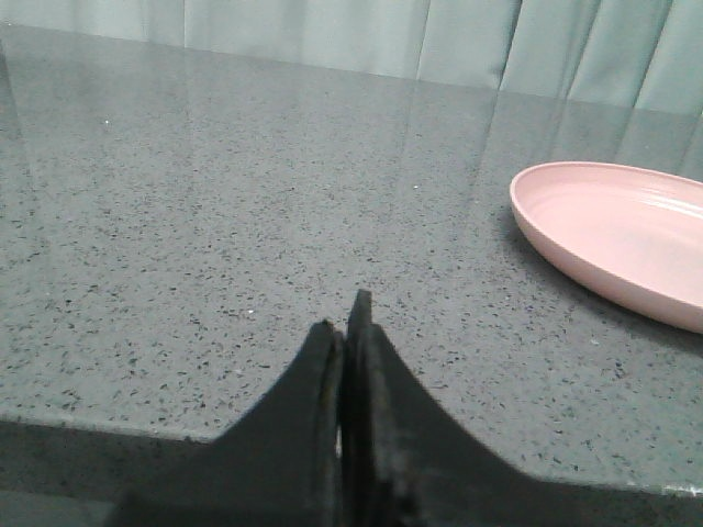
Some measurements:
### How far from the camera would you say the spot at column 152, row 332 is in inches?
8.7 in

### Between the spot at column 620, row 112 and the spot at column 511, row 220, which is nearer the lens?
the spot at column 511, row 220

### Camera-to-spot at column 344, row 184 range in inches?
15.0 in

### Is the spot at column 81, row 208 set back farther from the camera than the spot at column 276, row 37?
no

